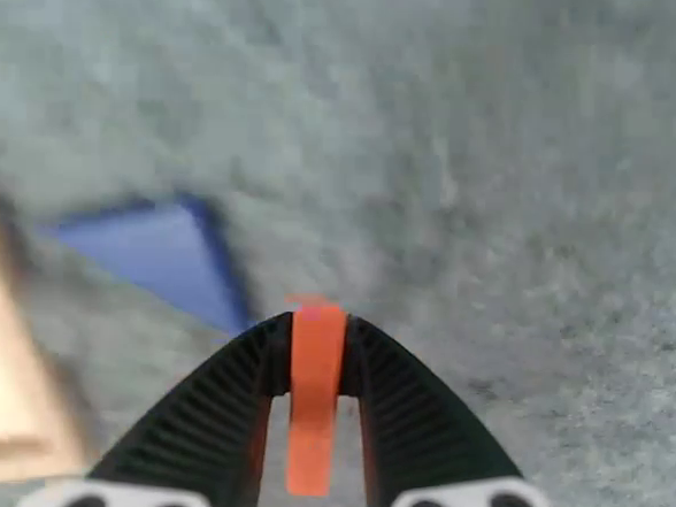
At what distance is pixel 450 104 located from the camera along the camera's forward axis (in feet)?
0.443

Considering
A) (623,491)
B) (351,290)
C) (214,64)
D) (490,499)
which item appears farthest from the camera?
(623,491)

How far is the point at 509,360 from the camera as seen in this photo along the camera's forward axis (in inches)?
6.49

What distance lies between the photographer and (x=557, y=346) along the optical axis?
0.162m

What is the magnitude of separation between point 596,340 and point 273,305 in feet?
0.331

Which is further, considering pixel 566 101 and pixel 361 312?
pixel 361 312

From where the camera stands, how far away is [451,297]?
0.513 ft

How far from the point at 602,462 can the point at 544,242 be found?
89 mm

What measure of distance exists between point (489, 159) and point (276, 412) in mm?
106

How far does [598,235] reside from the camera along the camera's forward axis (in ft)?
0.483

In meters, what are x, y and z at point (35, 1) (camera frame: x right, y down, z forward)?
(-0.076, -0.063, 0.130)

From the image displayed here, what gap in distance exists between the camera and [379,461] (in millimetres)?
86

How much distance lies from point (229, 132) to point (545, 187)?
3.46 inches

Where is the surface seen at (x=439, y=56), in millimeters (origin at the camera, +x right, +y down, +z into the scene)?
(26, -50, 131)

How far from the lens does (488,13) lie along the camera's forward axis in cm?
12.7

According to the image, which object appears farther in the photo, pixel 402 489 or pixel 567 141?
pixel 567 141

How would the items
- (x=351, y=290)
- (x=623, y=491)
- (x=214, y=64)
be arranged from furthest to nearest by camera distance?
(x=623, y=491) → (x=351, y=290) → (x=214, y=64)

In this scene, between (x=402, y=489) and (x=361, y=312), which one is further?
(x=361, y=312)

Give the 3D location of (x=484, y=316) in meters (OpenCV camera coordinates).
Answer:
(0.045, 0.019, 0.159)

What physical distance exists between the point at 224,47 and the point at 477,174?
7.4cm

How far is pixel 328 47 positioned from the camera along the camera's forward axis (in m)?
0.131

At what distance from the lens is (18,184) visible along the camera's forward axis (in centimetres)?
14.8

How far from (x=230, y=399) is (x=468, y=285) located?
8.4cm
